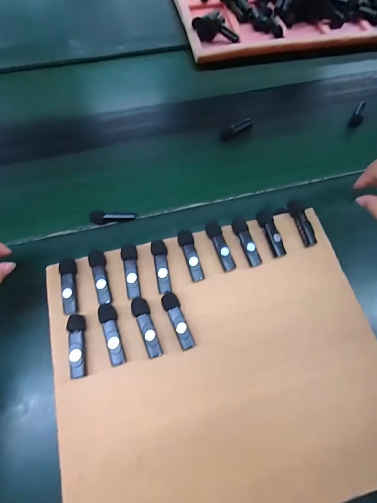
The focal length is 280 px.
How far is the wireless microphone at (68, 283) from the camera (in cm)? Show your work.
Edge pixels: (67, 258), (72, 314)
Actual span across the view: about 6.4 cm
Apparent span = sqrt((72 - 67)^2 + (314 - 258)^2) = 56 px
Depth = focal length * actual span / apparent span = 280 * 6.4 / 56 = 32.0 cm
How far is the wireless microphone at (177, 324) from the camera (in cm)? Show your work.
Edge pixels: (166, 293), (191, 348)
Actual span across the view: about 6.6 cm
Apparent span = sqrt((191 - 166)^2 + (348 - 293)^2) = 60 px
Depth = focal length * actual span / apparent span = 280 * 6.6 / 60 = 30.8 cm
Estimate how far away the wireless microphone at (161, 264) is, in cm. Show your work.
Edge pixels: (156, 240), (166, 293)
Actual span across the view: about 6.4 cm
Apparent span = sqrt((166 - 156)^2 + (293 - 240)^2) = 54 px
Depth = focal length * actual span / apparent span = 280 * 6.4 / 54 = 33.2 cm
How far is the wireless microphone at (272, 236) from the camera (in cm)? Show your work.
Edge pixels: (261, 210), (280, 257)
Actual span across the view: about 6.3 cm
Apparent span = sqrt((280 - 261)^2 + (257 - 210)^2) = 51 px
Depth = focal length * actual span / apparent span = 280 * 6.3 / 51 = 34.6 cm
